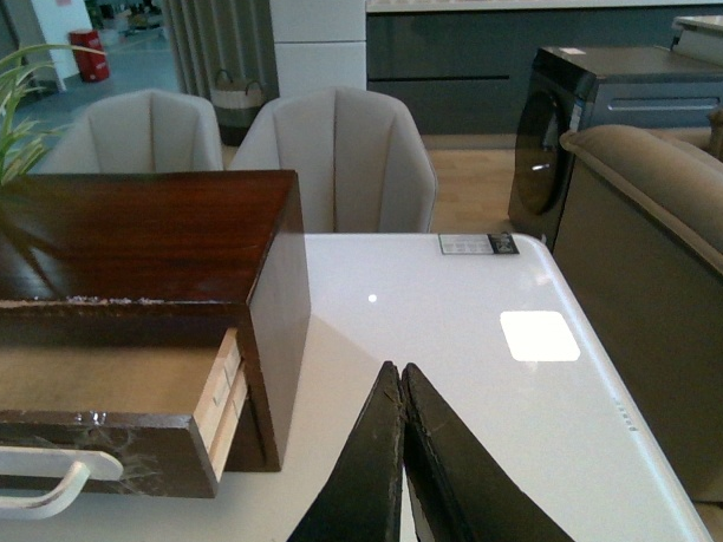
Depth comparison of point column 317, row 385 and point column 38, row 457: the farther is point column 317, row 385.
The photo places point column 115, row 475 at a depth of 289 millimeters.
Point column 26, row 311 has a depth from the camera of 342 millimeters.
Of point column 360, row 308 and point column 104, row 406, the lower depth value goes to point column 104, row 406.
